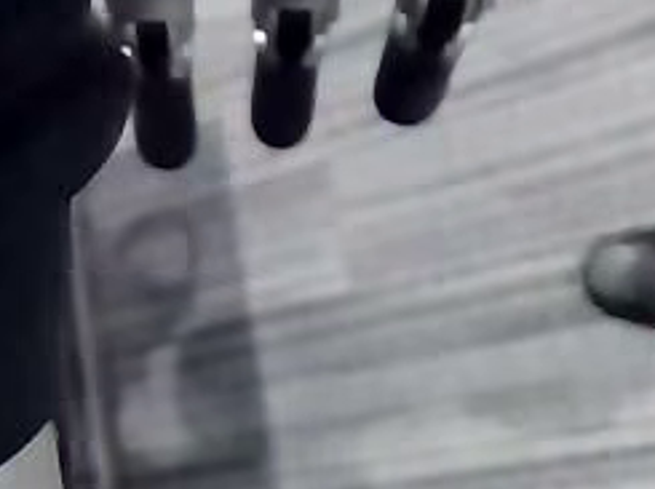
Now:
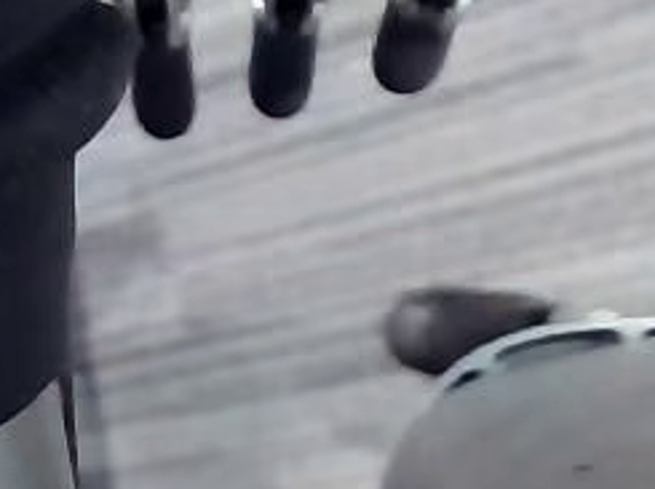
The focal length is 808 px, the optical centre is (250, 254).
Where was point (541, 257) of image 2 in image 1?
out of view
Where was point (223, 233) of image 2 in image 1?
[392, 181]
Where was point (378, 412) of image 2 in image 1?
[572, 365]
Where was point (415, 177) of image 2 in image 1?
[612, 115]
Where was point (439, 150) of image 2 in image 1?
[640, 86]
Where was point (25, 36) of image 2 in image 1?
on the gripper
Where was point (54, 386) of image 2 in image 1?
on the gripper
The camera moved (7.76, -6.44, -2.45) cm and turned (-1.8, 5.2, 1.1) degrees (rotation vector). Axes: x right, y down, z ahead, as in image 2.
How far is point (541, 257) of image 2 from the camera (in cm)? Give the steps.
Match in image 1: out of view, so can't triangulate
Depth ≈ 58.7 cm
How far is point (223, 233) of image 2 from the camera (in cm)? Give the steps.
Match in image 1: (392, 181)
Lens distortion: small
Corrected for the turn = (392, 181) rotated by (1.8, -5.2, -1.1) degrees = (316, 154)
Parallax in x = 316 - 223 = 93 px
Pixels from centre = 316 - 250 = 66 px
Depth = (focal length * move right - pixels from centre * move ahead) / parallax = (808 * 7.76 - 66 * (-2.45)) / 93 = (6270.08 - (-161.7)) / 93 = 6431.78 / 93 = 69.2 cm
